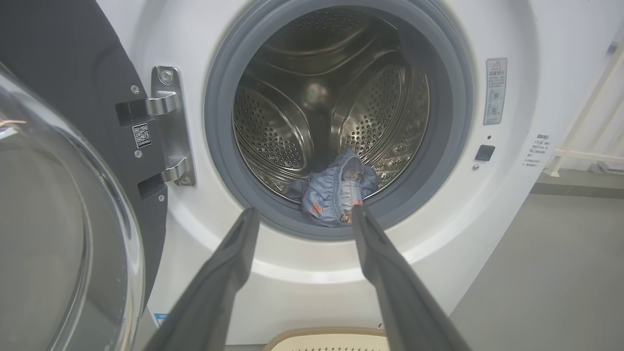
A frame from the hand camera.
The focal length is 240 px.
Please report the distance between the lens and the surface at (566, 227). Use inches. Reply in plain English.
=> Seen from the camera, the surface at (566, 227) lies at a depth of 40.2 in.
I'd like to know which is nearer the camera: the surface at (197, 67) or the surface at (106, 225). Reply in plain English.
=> Measured from the camera, the closer of the surface at (197, 67) and the surface at (106, 225) is the surface at (106, 225).
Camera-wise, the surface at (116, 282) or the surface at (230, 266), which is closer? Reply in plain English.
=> Between the surface at (116, 282) and the surface at (230, 266), the one that comes first in depth is the surface at (230, 266).
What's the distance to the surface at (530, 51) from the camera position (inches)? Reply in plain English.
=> Measured from the camera, the surface at (530, 51) is 10.0 in away.
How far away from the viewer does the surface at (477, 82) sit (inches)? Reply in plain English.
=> Looking through the camera, the surface at (477, 82) is about 11.0 in away.
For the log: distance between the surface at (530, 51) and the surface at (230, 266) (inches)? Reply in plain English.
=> Going straight from the surface at (530, 51) to the surface at (230, 266) covers 14.6 in.
